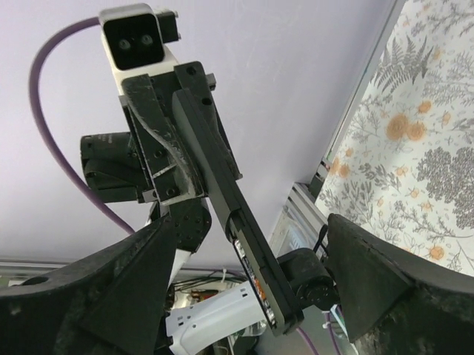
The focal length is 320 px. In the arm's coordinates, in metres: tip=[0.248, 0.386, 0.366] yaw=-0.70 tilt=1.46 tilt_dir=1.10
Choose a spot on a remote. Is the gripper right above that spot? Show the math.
Remote: pixel (251, 239)
Going straight down, the gripper lands at: (251, 220)
Gap right in the image ≈ -0.001 m
Gap up in the image ≈ -0.010 m
Image right, in the arm's axes = (cos(yaw), sin(yaw)) = (cos(-0.70), sin(-0.70)) = (0.765, -0.644)
Image up, in the arm's axes = (-sin(yaw), cos(yaw)) = (0.644, 0.765)
Move = gap right · image right + gap up · image up = -0.001 · (0.765, -0.644) + (-0.010) · (0.644, 0.765) = (-0.007, -0.007) m
New position = tip + move = (0.248, 0.386) + (-0.007, -0.007) = (0.241, 0.379) m
Distance to move = √((-0.007)² + (-0.007)²) = 0.010 m
Lined up (within 0.02 m)? 0.010 < 0.02, so yes
